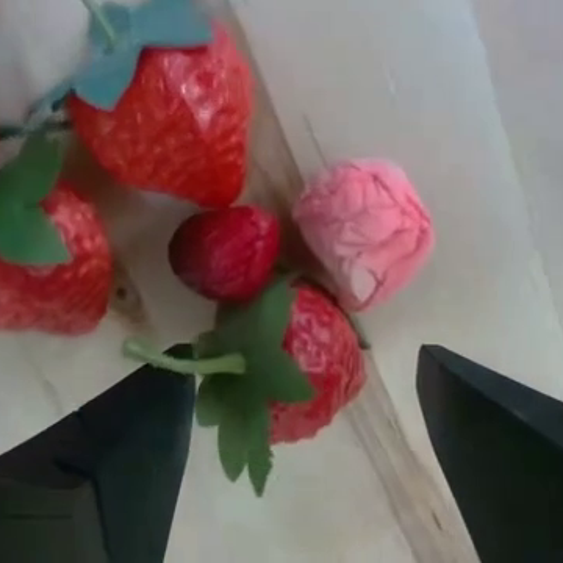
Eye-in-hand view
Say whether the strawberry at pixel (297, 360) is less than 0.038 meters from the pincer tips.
Yes.
